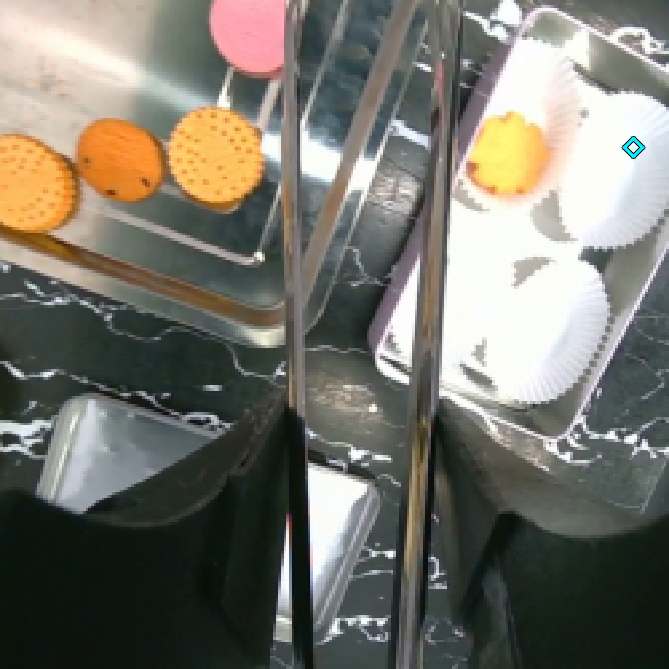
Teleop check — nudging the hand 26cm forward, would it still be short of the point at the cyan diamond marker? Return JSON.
{"result": false}

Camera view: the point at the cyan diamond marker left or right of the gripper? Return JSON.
{"result": "right"}

